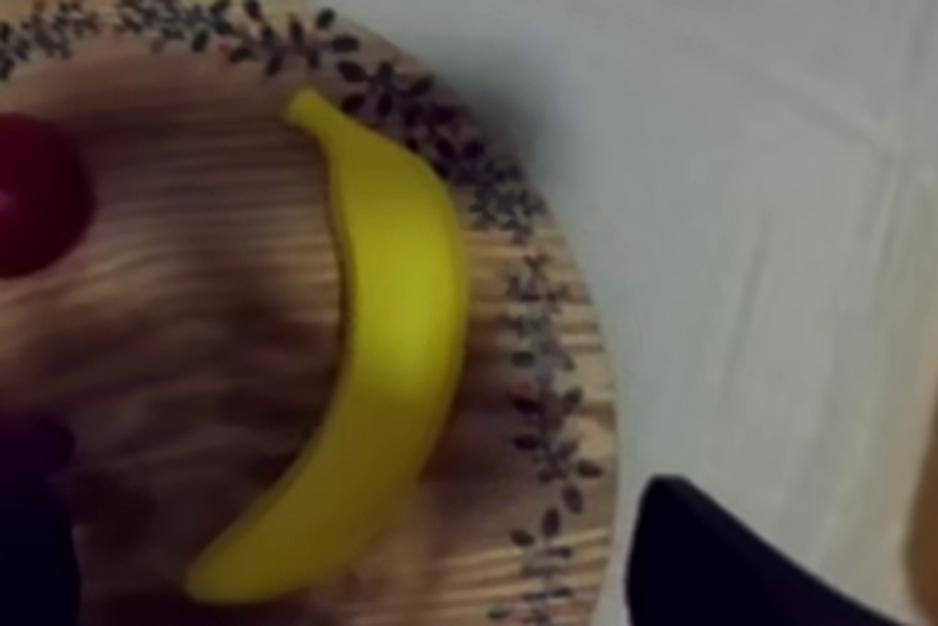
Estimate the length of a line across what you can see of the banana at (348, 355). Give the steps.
Physical size ~ 12.5 cm
Edges: (298, 588), (394, 145)
Apparent size = sqrt((394 - 298)**2 + (588 - 145)**2) = 453 px
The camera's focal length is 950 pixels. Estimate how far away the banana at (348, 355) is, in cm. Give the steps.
Distance = focal length * physical size / apparent size = 950 * 12.5 / 453 = 26.2 cm
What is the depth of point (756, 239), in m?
0.295
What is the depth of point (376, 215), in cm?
25.0
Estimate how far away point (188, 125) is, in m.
0.274
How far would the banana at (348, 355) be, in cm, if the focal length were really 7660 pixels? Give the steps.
Distance = focal length * physical size / apparent size = 7660 * 12.5 / 453 = 211.4 cm
